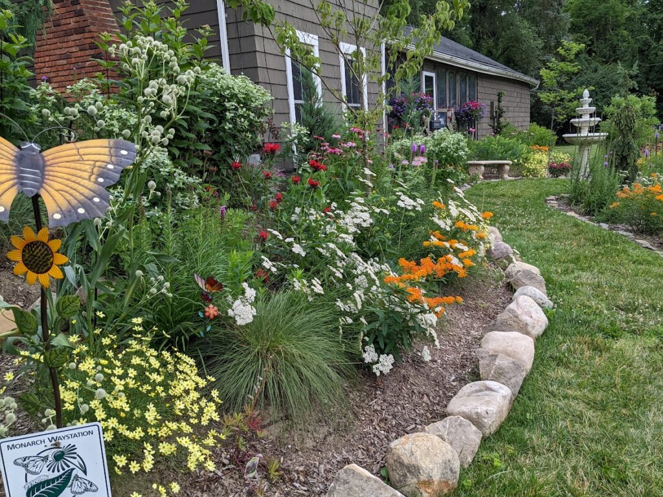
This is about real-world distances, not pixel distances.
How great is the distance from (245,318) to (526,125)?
73.3 ft

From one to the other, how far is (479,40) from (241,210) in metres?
29.8

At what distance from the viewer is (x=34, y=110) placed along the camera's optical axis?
3652 millimetres

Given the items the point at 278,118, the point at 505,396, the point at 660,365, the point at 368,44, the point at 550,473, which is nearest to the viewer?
the point at 550,473

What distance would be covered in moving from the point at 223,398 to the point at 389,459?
785 millimetres

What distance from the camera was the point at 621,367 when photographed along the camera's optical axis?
10.2 feet

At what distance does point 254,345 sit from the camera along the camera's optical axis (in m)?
2.42

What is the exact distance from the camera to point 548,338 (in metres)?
3.54

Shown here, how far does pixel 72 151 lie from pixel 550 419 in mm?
2516

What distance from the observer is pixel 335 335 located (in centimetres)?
274

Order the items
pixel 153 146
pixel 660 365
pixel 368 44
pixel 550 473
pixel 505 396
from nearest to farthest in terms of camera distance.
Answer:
pixel 153 146, pixel 550 473, pixel 505 396, pixel 660 365, pixel 368 44

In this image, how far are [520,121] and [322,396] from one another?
21.5 meters

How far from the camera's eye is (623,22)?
3005 cm

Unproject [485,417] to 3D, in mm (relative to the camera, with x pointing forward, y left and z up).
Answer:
(2496, -756, -830)

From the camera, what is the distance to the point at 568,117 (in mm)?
25531

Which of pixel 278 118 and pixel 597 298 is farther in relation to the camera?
pixel 278 118

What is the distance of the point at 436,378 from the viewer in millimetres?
3010

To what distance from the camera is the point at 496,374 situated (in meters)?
2.89

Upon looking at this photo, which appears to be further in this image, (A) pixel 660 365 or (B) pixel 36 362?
(A) pixel 660 365

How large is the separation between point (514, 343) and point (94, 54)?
300 inches

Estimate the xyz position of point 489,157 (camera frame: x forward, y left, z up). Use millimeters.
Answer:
(12344, -3850, 2213)

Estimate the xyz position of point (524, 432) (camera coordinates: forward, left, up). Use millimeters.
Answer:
(2527, -959, -917)

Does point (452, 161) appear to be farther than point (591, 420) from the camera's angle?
Yes
